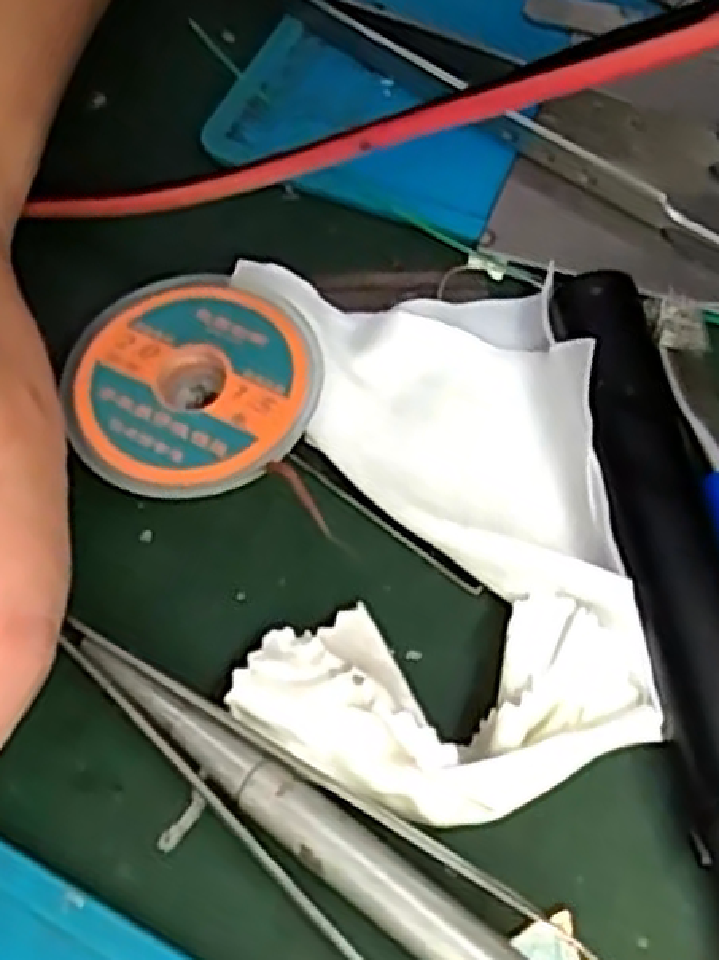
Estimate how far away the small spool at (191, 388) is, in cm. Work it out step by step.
Endpoints: (61, 388), (320, 388)
True span ≈ 4.7 cm
Span in pixels = 320 − 61 = 259 px
Focal length ≈ 1100 px
Distance = focal length × true span ÷ span in pixels = 1100 × 4.7 ÷ 259 = 20.0 cm
